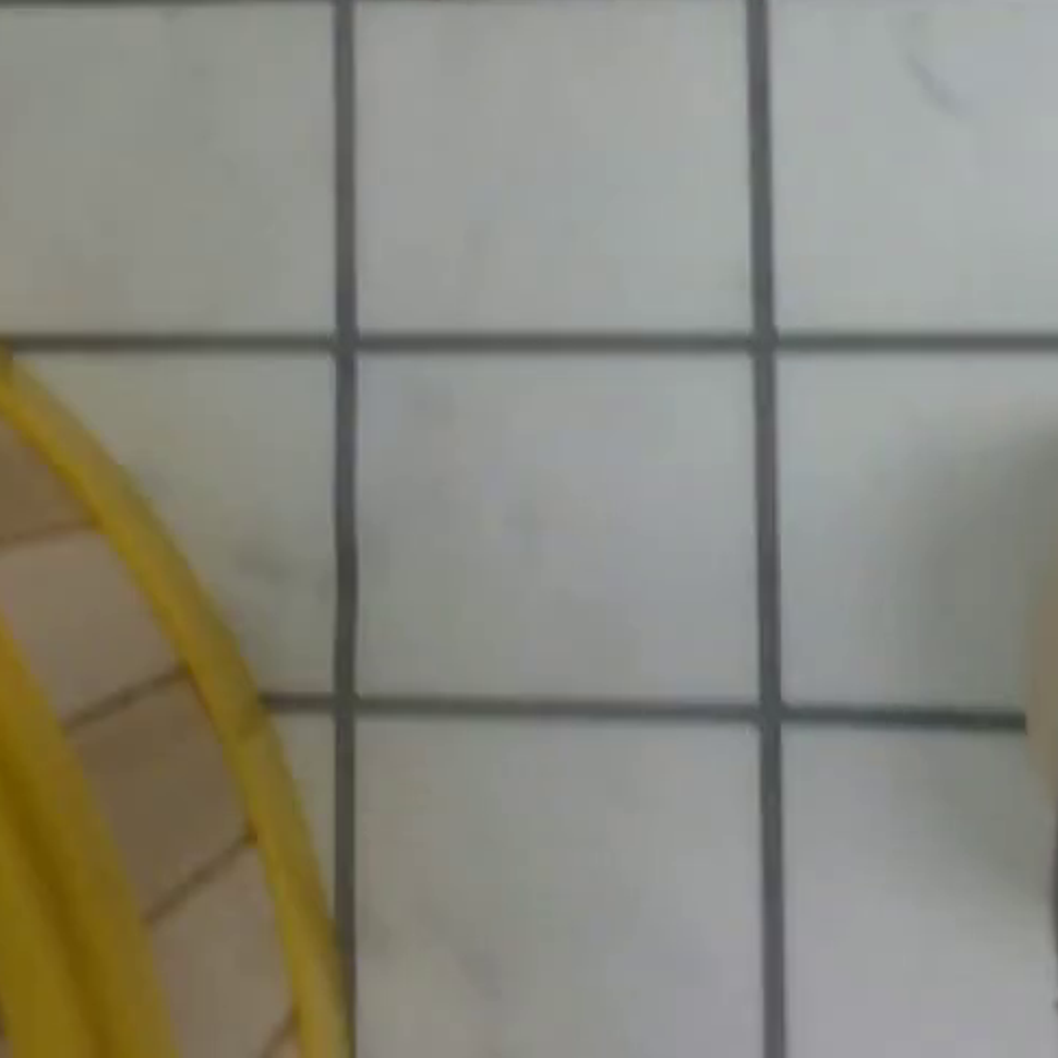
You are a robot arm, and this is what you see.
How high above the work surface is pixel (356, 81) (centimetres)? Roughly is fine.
It's 0 cm up.
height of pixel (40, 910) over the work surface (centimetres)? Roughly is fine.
Its height is 7 cm.
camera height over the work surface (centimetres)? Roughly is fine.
It's 22 cm up.
